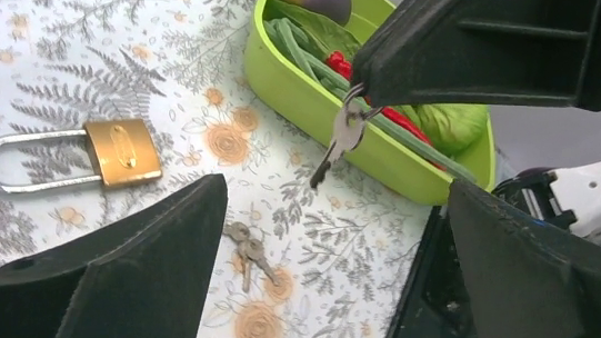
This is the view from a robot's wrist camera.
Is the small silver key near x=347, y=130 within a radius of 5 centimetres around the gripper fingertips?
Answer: Yes.
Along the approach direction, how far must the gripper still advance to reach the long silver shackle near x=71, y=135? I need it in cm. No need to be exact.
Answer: 13 centimetres ahead.
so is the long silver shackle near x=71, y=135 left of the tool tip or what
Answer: Yes.
